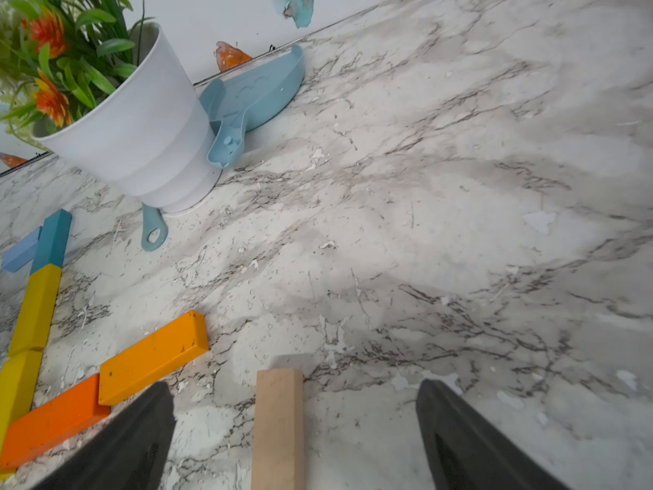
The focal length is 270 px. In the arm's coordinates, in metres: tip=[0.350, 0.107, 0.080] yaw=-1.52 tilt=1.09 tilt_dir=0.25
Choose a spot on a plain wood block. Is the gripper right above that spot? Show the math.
Plain wood block: at (276, 428)
Spot straight below the gripper: (337, 415)
Error right in the picture ≈ -0.030 m
Error up in the picture ≈ -0.006 m
Picture right, in the arm's axes = (cos(yaw), sin(yaw)) = (cos(-1.52), sin(-1.52)) = (0.051, -0.999)
Picture up, in the arm's axes = (-sin(yaw), cos(yaw)) = (0.999, 0.051)
Move = error right × picture right + error up × picture up = -0.030 × (0.051, -0.999) + (-0.006) × (0.999, 0.051) = (-0.008, 0.030) m
Goal = tip + move = (0.350, 0.107) + (-0.008, 0.030) = (0.342, 0.137) m
Length of the move = √((-0.008)² + 0.030²) = 0.031 m
Lined up (within 0.02 m)? 0.031 ≥ 0.02, so no
